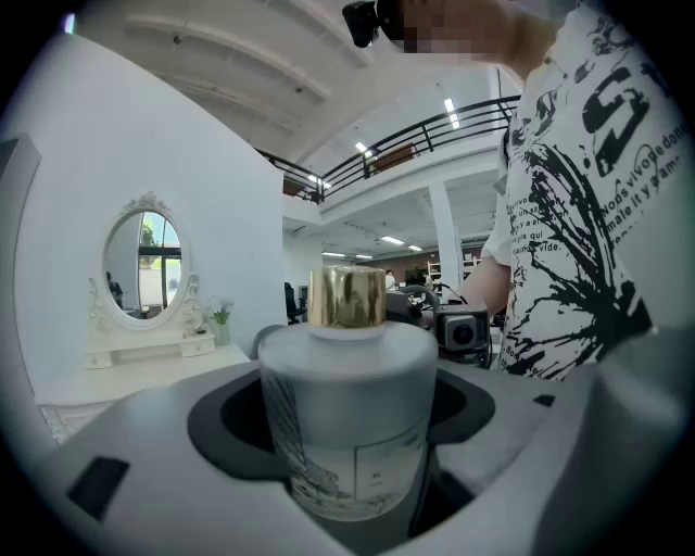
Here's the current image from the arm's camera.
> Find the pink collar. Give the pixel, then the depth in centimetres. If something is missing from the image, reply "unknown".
unknown
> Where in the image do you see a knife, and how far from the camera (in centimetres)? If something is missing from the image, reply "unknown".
unknown
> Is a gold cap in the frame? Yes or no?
Yes.
